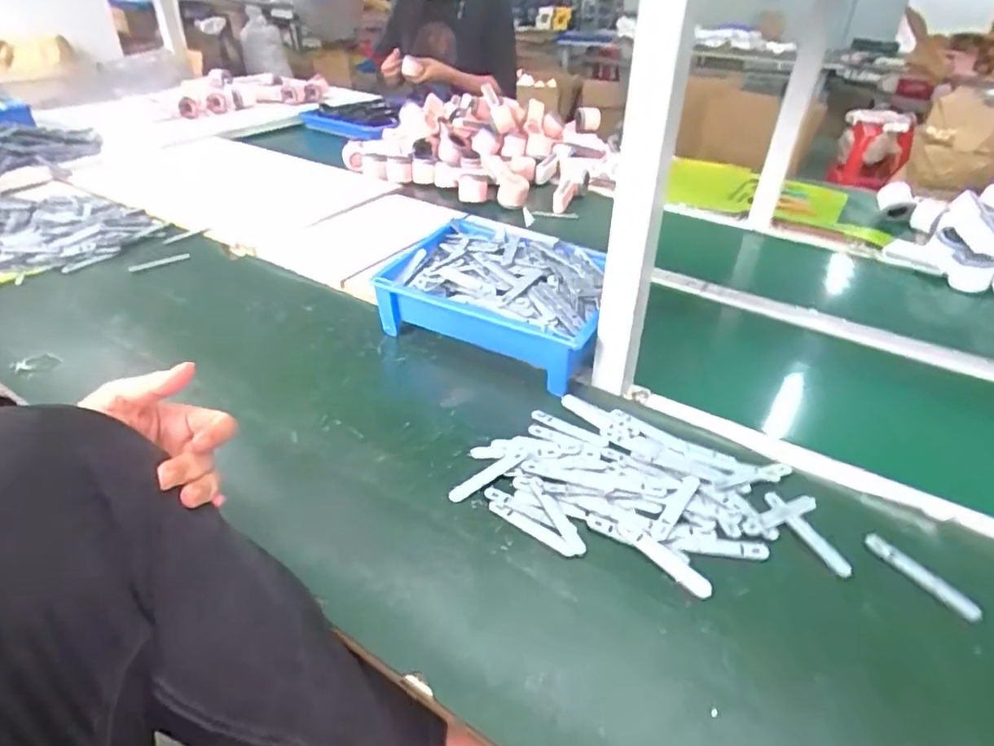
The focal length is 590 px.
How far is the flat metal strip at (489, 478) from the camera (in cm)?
59.8
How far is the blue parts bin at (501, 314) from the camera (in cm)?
81.1
